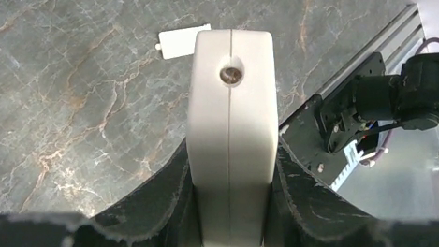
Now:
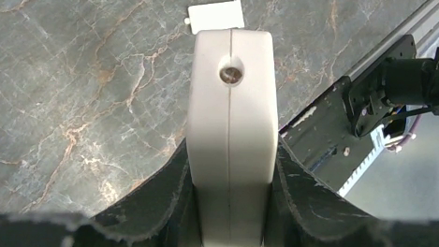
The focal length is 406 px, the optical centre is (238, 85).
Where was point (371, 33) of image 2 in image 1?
[340, 52]
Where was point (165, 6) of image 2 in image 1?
[136, 32]
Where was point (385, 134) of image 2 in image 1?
[358, 149]
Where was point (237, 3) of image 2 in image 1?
[207, 27]
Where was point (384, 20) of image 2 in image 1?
[352, 39]
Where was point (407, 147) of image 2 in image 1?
[381, 161]
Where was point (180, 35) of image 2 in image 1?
[151, 60]
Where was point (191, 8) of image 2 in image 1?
[162, 34]
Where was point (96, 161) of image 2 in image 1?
[70, 187]
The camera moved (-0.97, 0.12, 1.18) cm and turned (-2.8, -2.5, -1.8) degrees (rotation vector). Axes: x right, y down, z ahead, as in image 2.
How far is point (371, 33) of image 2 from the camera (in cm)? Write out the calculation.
Match in image 1: (340, 52)
Lens distortion: small
Without the rotation = (340, 52) rotated by (2.8, 2.5, 1.8) degrees = (361, 35)
Parallax in x = 361 - 371 = -10 px
Pixels from centre = 361 - 238 = 123 px
Depth = (focal length * move right - pixels from centre * move ahead) / parallax = (406 * (-0.97) - 123 * 1.18) / (-10) = (-393.82 - 145.14) / (-10) = -538.96 / (-10) = 53.9 cm
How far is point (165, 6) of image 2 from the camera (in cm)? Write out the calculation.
Match in image 1: (136, 32)
Lens distortion: small
Without the rotation = (136, 32) rotated by (2.8, 2.5, 1.8) degrees = (156, 9)
Parallax in x = 156 - 165 = -9 px, too small to triangulate
Estimated depth ~ 32.8 cm
